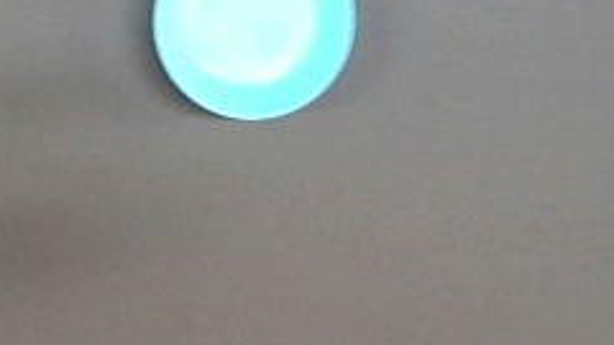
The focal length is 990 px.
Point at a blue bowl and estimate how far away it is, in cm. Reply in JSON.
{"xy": [251, 8], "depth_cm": 63.4}
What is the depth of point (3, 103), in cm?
63.6
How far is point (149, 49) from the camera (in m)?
0.636
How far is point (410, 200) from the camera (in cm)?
66.4
